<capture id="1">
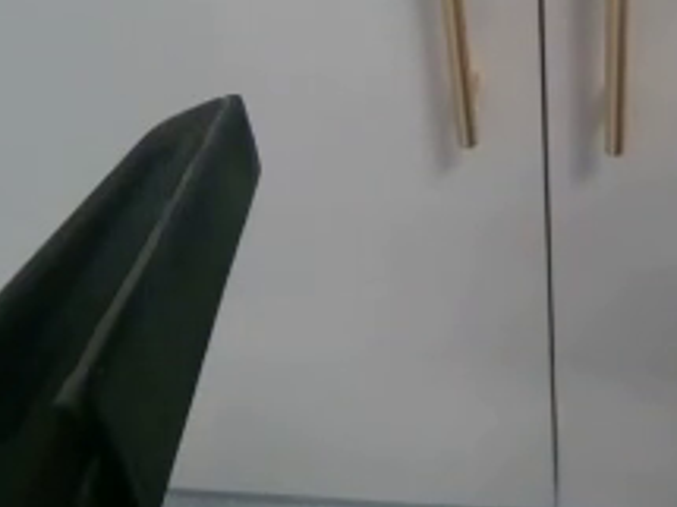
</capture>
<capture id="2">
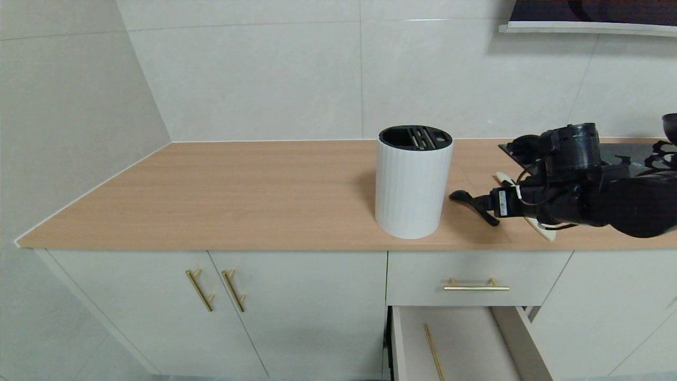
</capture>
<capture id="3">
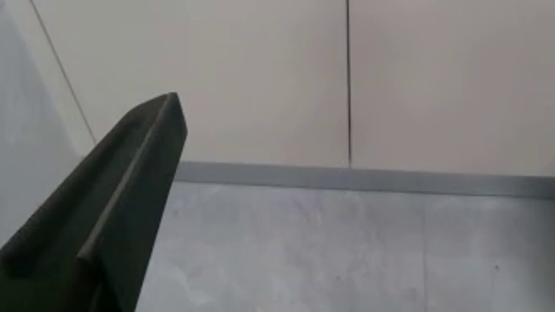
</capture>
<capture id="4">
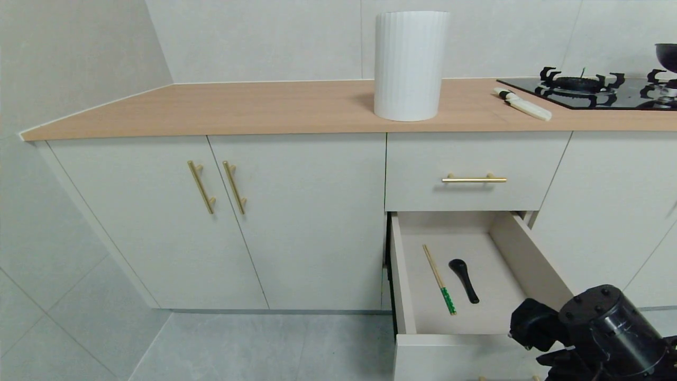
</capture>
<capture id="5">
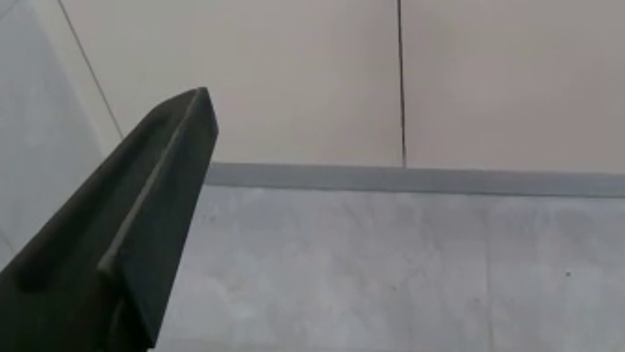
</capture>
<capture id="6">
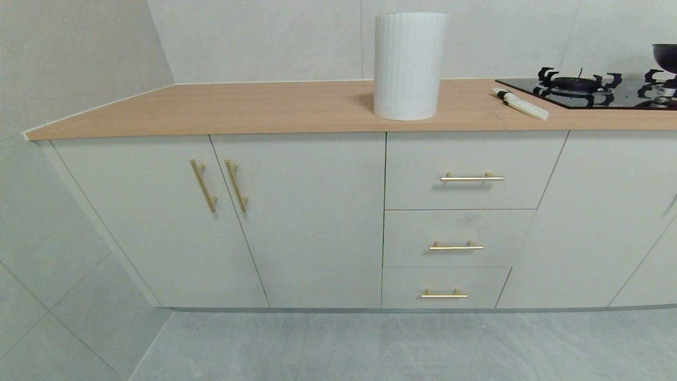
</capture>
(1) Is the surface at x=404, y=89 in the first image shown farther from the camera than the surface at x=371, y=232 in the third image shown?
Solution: Nope
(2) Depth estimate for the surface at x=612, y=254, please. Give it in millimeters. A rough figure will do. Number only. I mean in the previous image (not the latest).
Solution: 852
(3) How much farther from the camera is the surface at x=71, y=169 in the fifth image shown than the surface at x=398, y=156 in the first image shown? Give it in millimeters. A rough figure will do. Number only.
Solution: 254
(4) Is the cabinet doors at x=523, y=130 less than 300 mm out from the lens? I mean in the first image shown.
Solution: Nope
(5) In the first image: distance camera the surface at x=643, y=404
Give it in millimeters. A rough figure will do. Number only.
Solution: 757
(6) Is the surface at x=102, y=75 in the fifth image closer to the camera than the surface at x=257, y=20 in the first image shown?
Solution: Nope
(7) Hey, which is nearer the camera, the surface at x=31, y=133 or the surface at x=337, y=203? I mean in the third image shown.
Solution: surface at x=31, y=133
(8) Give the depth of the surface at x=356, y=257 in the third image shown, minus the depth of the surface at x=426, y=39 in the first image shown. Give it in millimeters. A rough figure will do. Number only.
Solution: 349
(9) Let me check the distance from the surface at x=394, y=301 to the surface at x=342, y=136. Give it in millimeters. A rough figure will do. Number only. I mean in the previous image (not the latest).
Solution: 243
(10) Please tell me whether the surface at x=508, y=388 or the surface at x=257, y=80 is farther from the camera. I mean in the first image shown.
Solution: surface at x=508, y=388
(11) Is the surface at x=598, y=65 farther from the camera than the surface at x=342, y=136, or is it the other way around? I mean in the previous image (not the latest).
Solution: surface at x=342, y=136
